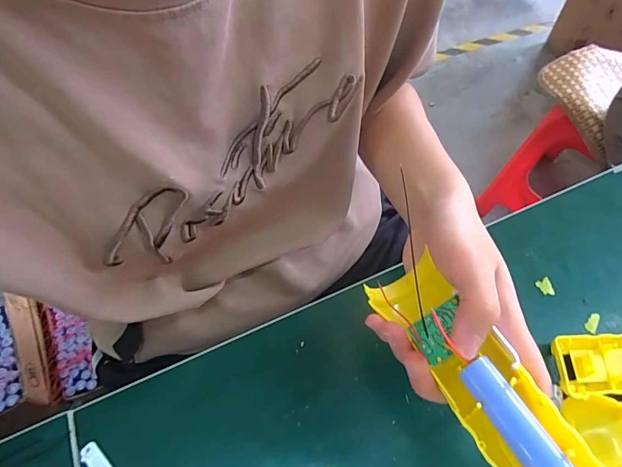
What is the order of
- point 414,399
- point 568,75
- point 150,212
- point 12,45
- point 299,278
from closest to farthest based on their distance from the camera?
point 12,45, point 150,212, point 414,399, point 299,278, point 568,75

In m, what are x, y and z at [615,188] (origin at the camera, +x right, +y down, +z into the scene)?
(0.304, -0.045, 0.367)

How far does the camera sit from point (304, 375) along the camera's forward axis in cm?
31.1

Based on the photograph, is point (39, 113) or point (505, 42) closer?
point (39, 113)

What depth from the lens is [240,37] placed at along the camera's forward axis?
0.222 m

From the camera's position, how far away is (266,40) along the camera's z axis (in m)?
0.229

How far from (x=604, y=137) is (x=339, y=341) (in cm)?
76.1

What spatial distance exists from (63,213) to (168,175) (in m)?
0.060

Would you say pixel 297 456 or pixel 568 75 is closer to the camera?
pixel 297 456

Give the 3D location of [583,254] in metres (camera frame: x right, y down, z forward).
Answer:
(0.247, 0.019, 0.338)

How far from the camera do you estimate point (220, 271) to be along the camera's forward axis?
1.207 feet

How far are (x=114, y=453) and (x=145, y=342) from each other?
0.365 ft

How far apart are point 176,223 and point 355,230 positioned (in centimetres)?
20.4

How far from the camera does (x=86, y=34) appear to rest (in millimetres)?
179

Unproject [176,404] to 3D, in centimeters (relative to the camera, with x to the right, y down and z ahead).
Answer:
(-9.6, 12.5, 30.9)

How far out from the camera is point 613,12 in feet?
4.005

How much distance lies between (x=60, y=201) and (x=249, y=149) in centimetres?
11.1

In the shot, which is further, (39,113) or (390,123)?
(390,123)

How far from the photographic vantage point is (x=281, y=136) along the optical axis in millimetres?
285

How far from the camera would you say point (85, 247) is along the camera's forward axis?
0.885ft

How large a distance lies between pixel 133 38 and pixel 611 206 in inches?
16.21

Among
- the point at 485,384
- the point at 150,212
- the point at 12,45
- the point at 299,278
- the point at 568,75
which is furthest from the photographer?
the point at 568,75

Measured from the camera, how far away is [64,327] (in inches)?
35.41
